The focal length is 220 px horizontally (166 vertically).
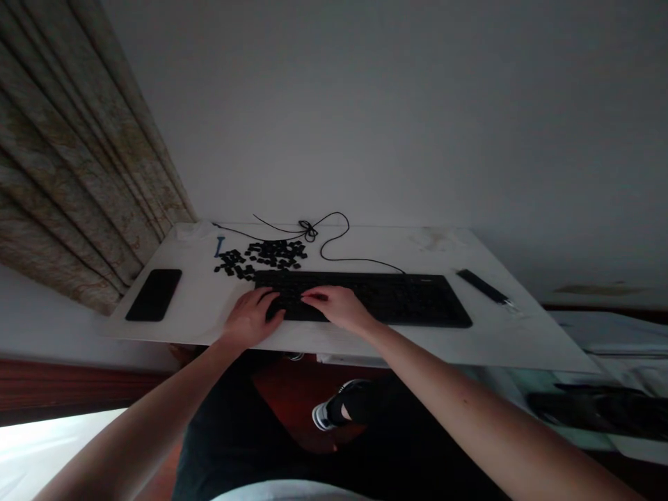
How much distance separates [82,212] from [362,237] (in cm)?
60.9

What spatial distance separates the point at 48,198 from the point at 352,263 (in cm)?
57.0

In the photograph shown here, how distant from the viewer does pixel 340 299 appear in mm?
387

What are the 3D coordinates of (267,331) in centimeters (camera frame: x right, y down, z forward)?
(-11.8, 19.6, 37.8)

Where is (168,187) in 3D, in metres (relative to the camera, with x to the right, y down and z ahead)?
(-0.401, -0.211, 0.444)

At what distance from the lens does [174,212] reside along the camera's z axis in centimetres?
52.8

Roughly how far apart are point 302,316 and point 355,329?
0.119 metres

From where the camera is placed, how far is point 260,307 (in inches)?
15.17

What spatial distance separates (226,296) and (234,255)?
0.486ft

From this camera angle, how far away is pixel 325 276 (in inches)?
20.60

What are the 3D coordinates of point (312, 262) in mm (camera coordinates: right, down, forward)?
(-56, 38, 551)

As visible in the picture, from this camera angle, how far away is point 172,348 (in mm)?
658

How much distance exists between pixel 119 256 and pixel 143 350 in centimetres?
40.7

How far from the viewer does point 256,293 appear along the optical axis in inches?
16.12

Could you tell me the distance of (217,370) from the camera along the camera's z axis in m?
0.294

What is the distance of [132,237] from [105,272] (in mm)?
109

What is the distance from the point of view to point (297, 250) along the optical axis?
0.576 metres

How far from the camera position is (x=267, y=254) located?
1.801 feet
